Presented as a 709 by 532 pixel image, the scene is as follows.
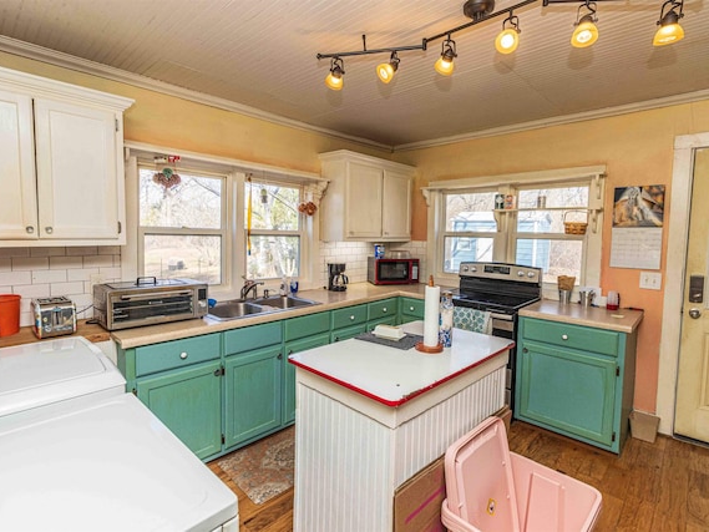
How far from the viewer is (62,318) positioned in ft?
6.68

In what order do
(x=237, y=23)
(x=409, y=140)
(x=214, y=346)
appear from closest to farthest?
(x=237, y=23), (x=214, y=346), (x=409, y=140)

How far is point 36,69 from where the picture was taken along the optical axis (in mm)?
2200

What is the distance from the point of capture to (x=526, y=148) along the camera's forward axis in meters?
3.32

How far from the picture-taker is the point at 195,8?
5.72 feet

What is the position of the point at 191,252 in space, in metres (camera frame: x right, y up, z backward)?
(-1.20, 0.10, -2.93)

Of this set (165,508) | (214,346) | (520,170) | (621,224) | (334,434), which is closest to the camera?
(165,508)

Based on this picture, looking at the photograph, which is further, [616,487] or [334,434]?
[616,487]

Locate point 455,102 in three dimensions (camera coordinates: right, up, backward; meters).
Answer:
(0.75, 1.20, -2.84)

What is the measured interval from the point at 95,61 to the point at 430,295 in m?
2.34

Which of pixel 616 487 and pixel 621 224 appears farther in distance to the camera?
pixel 621 224

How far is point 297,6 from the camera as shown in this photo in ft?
5.59

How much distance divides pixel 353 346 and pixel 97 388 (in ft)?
3.21

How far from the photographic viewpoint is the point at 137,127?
2.55 m

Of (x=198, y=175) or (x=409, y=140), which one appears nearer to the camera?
(x=198, y=175)

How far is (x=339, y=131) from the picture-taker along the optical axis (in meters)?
3.68

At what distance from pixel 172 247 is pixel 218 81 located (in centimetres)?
117

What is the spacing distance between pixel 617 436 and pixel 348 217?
254 cm

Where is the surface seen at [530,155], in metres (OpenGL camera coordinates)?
(1.52, 0.96, -3.30)

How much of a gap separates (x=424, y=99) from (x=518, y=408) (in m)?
2.36

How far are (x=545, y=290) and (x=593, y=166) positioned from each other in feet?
3.45

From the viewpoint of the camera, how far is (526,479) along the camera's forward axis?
1654 mm

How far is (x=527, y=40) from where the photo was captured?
6.34ft
